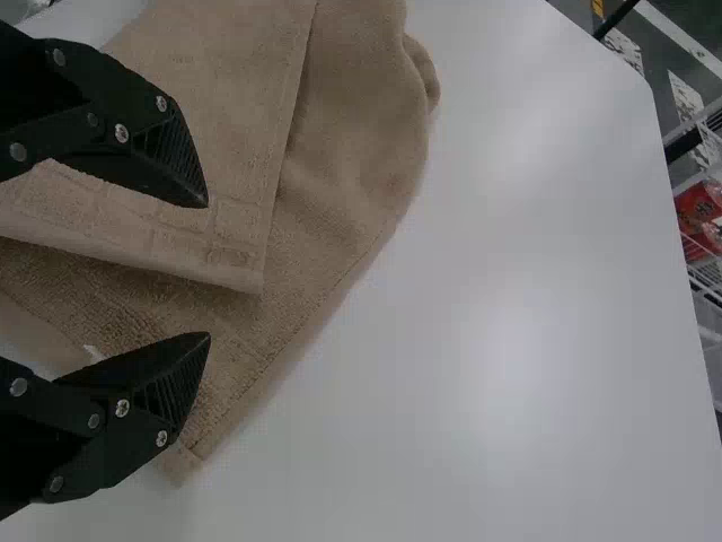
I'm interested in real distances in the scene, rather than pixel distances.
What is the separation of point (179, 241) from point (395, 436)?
15.6 centimetres

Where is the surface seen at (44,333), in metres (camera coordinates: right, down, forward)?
(-0.142, 0.029, 0.194)

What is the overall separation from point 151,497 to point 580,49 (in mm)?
770

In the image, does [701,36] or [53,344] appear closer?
[53,344]

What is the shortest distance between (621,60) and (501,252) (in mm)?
584

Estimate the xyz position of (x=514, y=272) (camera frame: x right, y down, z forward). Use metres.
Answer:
(0.119, 0.003, 0.357)

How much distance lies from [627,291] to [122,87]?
43.2 centimetres

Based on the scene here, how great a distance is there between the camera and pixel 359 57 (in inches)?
12.66

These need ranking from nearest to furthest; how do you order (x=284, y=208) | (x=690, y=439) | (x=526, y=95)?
(x=284, y=208) < (x=690, y=439) < (x=526, y=95)

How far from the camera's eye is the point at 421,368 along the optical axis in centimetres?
27.4

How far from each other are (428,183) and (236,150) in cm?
15.8

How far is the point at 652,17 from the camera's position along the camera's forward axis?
4.400 m

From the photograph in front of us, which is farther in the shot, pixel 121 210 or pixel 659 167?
pixel 659 167

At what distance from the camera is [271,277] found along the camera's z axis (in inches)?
10.04

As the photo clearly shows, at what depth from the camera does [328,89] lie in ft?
1.060

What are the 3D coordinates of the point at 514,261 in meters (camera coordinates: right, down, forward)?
(0.122, -0.006, 0.364)

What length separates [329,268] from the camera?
0.275 metres

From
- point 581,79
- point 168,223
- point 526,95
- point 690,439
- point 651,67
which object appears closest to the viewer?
point 168,223

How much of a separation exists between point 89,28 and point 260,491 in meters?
0.295

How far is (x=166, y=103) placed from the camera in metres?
0.147

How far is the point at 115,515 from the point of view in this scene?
175 millimetres

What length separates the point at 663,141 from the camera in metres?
1.359

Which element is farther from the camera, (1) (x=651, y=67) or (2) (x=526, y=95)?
(1) (x=651, y=67)
